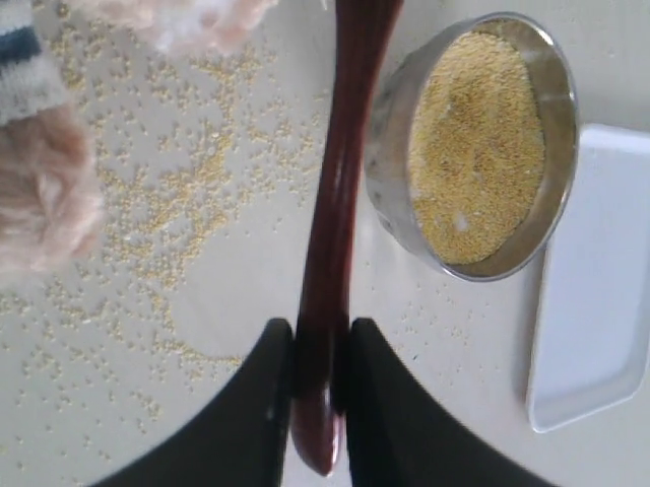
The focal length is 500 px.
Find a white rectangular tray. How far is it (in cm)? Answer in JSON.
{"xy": [592, 332], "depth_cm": 46.8}
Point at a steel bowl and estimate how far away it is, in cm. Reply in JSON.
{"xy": [554, 88], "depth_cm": 28.8}
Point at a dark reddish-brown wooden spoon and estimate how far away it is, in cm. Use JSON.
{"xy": [364, 20], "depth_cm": 10.6}
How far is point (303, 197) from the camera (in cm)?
27.9
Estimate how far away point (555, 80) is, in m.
0.285
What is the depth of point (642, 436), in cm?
56.5
